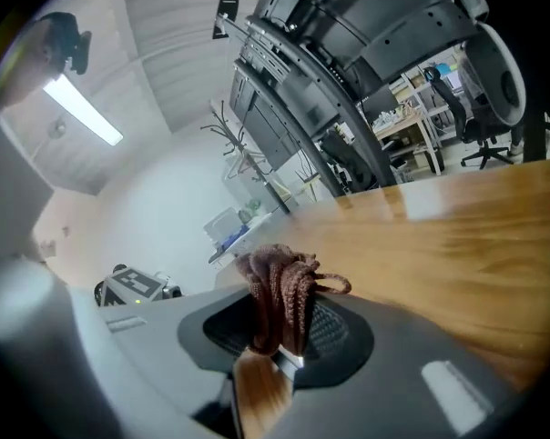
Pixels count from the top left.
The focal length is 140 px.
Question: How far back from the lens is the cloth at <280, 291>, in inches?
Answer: 3.3 in

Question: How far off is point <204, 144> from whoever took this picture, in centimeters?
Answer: 204.6 cm

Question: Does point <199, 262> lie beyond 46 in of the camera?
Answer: yes

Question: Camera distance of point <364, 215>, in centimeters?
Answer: 28.9 cm

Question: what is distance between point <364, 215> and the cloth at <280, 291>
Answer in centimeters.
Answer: 29.6 cm

